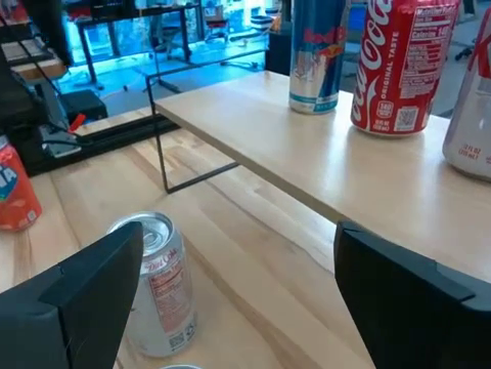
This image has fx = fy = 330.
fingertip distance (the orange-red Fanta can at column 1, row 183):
42 cm
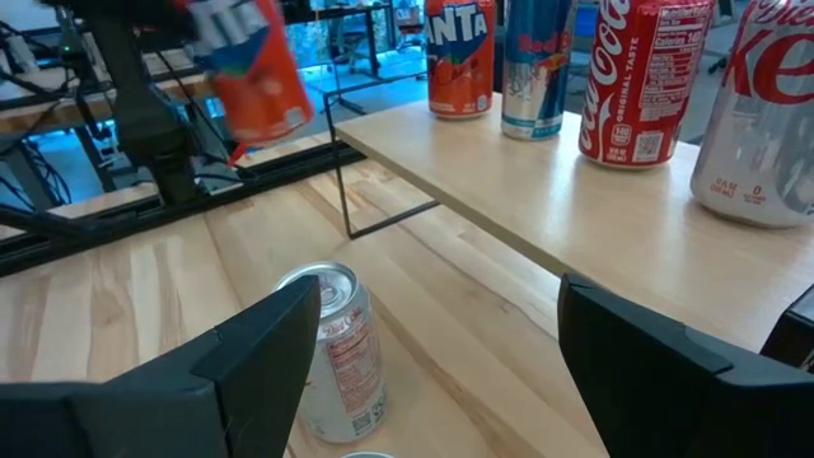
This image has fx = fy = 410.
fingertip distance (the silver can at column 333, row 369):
16 cm
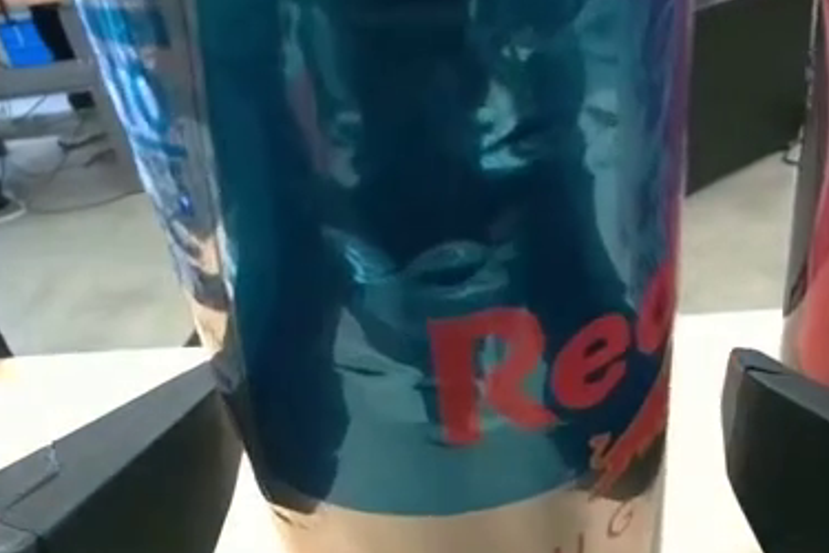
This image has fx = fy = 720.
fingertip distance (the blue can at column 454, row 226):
6 cm
